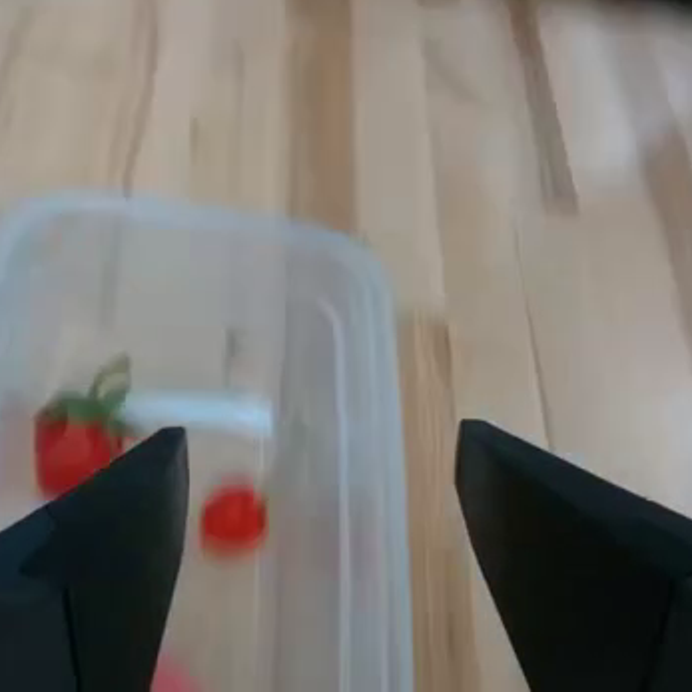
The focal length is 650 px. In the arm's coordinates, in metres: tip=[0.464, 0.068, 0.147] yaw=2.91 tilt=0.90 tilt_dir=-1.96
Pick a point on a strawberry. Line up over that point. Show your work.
Strawberry: at (78, 445)
Going straight down, the gripper lands at: (211, 593)
Error right in the image ≈ -0.050 m
Error up in the image ≈ 0.039 m
Image right, in the arm's axes = (cos(yaw), sin(yaw)) = (cos(2.91), sin(2.91)) = (-0.973, 0.230)
Image up, in the arm's axes = (-sin(yaw), cos(yaw)) = (-0.230, -0.973)
Move = error right × image right + error up × image up = -0.050 × (-0.973, 0.230) + 0.039 × (-0.230, -0.973) = (0.040, -0.049) m
New position = tip + move = (0.464, 0.068) + (0.040, -0.049) = (0.504, 0.019) m
Distance to move = √(0.040² + (-0.049)²) = 0.063 m
Lined up before moving (within 0.02 m)? 0.063 ≥ 0.02, so no
